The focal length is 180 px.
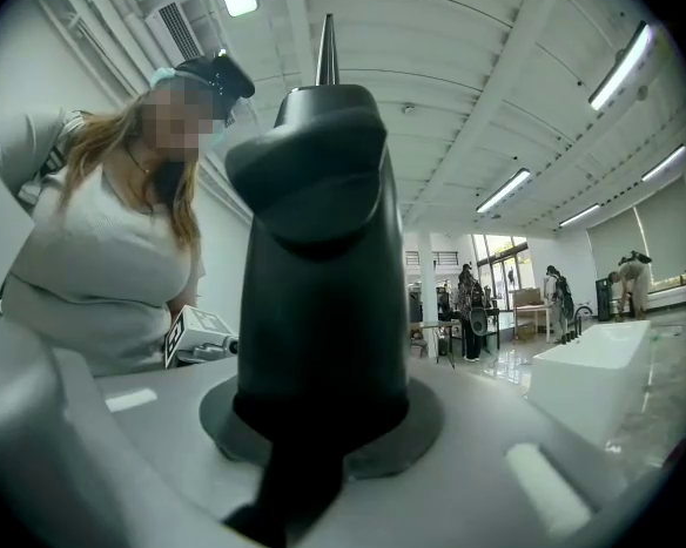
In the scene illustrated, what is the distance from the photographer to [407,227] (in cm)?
344.2

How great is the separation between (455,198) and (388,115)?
6.816ft

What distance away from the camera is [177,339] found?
161mm

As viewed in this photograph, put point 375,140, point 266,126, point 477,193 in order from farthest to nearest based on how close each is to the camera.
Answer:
point 477,193
point 266,126
point 375,140

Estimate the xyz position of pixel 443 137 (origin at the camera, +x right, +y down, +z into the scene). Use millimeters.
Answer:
(1156, -1472, 1498)

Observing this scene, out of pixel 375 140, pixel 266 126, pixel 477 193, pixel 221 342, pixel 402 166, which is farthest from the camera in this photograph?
pixel 477 193

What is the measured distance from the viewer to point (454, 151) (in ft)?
5.291

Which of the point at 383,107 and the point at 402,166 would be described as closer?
the point at 383,107

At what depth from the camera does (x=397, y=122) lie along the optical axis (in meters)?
1.373

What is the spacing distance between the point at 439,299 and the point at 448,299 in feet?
0.615

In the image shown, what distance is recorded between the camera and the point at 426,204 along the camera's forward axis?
271.9 cm

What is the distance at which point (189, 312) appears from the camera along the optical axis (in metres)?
0.202

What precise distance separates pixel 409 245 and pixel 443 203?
1338 millimetres

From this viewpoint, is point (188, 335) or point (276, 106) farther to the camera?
point (276, 106)

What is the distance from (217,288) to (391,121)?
2961mm

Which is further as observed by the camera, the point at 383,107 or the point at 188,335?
the point at 383,107

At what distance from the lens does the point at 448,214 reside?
10.595 ft

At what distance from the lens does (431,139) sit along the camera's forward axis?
153.9 cm

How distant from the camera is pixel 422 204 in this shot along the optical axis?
2712 millimetres

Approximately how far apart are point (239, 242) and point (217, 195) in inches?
35.66

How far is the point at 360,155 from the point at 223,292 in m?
2.845

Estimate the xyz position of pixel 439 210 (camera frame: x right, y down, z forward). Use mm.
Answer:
(1906, -1193, 3095)

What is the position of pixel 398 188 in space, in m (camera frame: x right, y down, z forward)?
(0.888, -1.314, 2.504)
